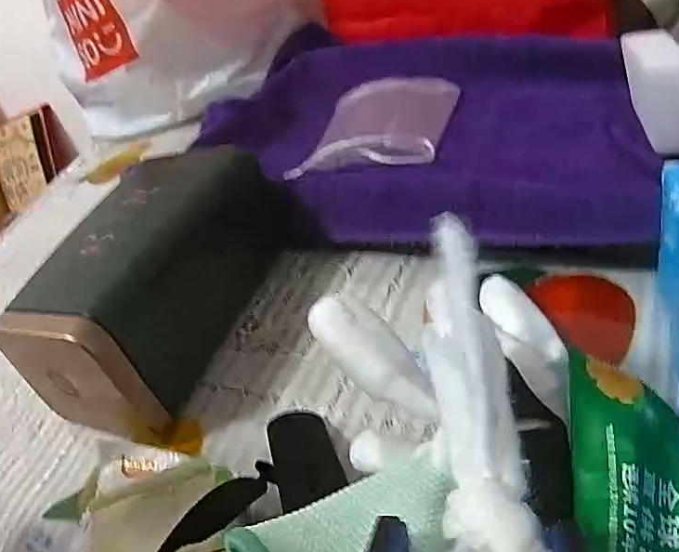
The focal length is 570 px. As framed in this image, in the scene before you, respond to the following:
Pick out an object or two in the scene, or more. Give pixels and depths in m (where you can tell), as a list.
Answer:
- purple towel (541, 167): 0.280 m
- white glove (476, 446): 0.120 m
- mint cloth (357, 544)

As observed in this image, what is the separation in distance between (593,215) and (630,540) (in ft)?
0.436

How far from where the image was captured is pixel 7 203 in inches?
34.96

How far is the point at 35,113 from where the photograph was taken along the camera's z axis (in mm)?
790

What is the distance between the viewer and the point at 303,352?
0.763ft

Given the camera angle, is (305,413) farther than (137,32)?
No

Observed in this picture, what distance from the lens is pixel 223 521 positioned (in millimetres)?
146

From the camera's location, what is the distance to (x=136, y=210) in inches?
9.33

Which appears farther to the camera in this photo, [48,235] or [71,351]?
[48,235]

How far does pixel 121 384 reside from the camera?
7.67 inches

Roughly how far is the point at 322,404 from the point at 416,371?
0.064 metres

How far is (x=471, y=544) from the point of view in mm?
101

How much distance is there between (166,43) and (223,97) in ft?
0.232

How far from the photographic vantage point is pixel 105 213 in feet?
0.817

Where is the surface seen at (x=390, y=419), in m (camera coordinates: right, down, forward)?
(0.017, 0.050, 0.194)

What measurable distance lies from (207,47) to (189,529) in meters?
0.395

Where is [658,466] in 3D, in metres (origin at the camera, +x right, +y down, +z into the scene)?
(0.081, 0.047, 0.124)

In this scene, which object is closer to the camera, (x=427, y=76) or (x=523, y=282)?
(x=523, y=282)
